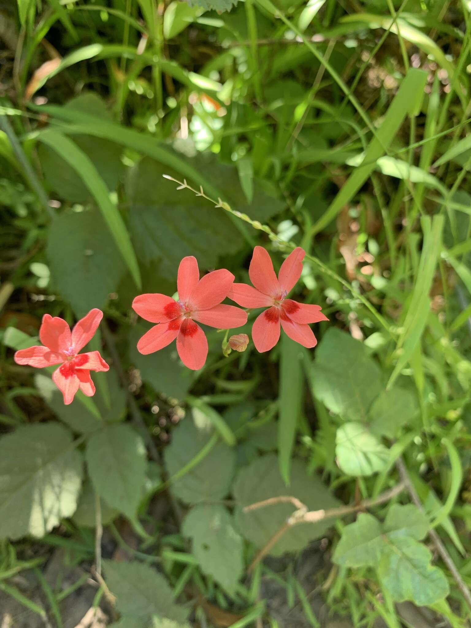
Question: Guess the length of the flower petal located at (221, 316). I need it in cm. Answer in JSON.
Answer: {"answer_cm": 1.4}

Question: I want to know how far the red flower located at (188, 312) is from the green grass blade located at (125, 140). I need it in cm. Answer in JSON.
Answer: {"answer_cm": 9.9}

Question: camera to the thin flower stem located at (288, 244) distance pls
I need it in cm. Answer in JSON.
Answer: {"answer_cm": 14.5}

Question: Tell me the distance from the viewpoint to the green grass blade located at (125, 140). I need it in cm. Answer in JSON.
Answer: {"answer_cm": 20.5}

